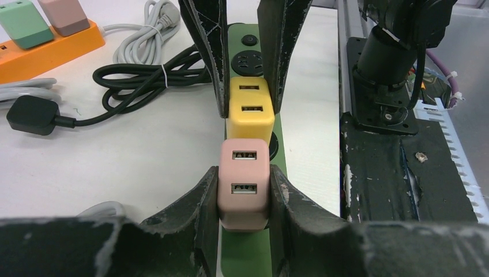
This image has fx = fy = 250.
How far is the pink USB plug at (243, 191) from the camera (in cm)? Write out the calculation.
True size ≈ 4.8 cm
Opposite edges: (243, 138), (243, 231)
Size in pixels = 231 − 138 = 93 px
Distance = focal length × true size / size in pixels = 250 × 4.8 / 93 = 12.9 cm
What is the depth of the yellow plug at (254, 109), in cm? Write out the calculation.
True size ≈ 2.5 cm
Opposite edges: (229, 107), (273, 111)
Size in pixels = √((273 − 229)² + (111 − 107)²) = 44 px
Distance = focal length × true size / size in pixels = 250 × 2.5 / 44 = 14.2 cm
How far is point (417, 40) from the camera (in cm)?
24.0
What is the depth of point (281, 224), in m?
0.08
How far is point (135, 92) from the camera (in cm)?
28.4
